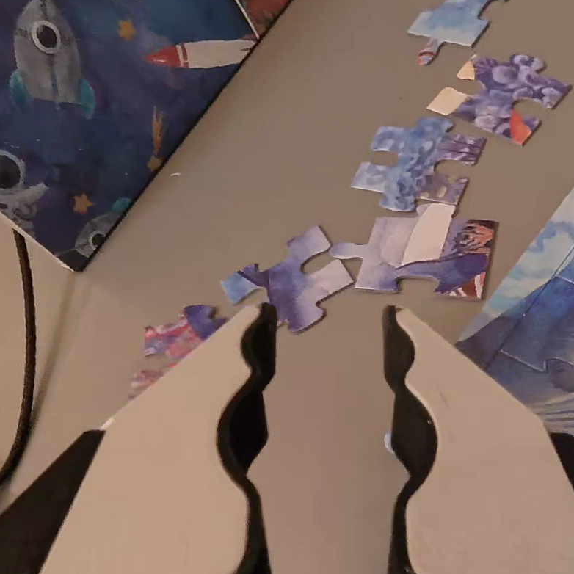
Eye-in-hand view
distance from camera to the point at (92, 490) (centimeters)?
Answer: Approximately 8.3 centimeters.
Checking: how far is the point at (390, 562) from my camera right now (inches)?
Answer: About 6.2 inches from the camera.
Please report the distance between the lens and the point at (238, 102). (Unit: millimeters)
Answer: 308 millimeters.
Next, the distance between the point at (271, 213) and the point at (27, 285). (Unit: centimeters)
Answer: 10.9 centimeters or so.
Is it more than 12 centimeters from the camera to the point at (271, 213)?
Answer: yes
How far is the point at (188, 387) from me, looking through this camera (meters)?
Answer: The point at (188, 387) sits about 0.106 meters away.
